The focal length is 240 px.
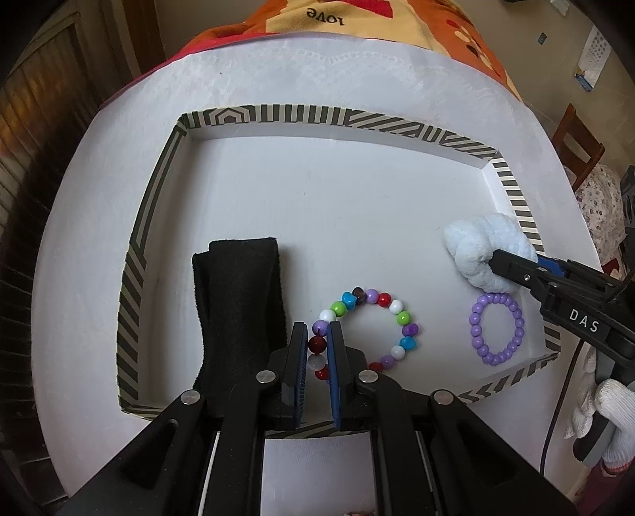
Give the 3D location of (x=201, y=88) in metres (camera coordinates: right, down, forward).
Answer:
(-0.121, -0.184, 0.181)

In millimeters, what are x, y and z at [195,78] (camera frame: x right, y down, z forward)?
(-131, -201, 179)

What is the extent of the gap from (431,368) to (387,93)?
0.264m

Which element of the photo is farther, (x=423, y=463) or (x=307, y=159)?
(x=307, y=159)

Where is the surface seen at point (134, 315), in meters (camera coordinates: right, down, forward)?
(-0.110, 0.029, 0.114)

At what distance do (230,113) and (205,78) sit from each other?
0.083 metres

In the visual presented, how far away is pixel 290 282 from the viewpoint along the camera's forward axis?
156 mm

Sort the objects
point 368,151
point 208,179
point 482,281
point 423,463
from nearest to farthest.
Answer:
point 423,463 → point 482,281 → point 208,179 → point 368,151

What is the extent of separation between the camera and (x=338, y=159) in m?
0.197

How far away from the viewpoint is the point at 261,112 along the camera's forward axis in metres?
0.172

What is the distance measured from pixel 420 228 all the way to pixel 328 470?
19.2 cm

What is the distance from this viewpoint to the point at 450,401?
0.203 ft

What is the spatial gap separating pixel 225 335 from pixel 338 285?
8.0cm

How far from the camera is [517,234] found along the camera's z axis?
0.481 ft

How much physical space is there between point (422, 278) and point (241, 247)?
128 mm

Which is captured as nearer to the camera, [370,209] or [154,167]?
[154,167]

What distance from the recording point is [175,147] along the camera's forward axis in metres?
0.156

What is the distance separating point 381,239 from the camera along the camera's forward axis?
0.575 feet

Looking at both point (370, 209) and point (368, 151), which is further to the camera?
point (368, 151)

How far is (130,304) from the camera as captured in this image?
11.2 cm

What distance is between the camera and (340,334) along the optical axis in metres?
0.110

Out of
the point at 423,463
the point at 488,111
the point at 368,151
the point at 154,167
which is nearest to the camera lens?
the point at 423,463

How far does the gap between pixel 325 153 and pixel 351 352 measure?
0.168m
